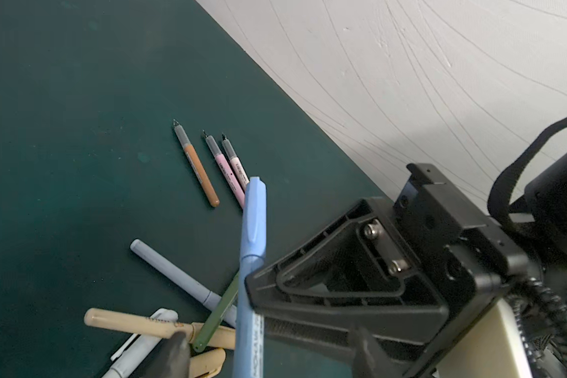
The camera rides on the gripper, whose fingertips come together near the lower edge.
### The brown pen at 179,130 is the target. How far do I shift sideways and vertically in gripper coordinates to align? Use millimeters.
105 millimeters left, 71 millimeters down

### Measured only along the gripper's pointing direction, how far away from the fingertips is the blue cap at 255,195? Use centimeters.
9.4 centimeters

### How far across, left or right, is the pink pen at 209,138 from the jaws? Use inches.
2.8 inches left

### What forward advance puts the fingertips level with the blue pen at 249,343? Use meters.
0.024 meters

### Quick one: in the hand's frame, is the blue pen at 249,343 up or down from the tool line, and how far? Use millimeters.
29 millimeters down

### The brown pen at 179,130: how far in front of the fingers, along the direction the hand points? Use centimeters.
33.1 centimeters

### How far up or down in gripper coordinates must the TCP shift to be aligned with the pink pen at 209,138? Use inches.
3.5 inches down

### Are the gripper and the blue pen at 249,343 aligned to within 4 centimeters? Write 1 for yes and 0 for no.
1

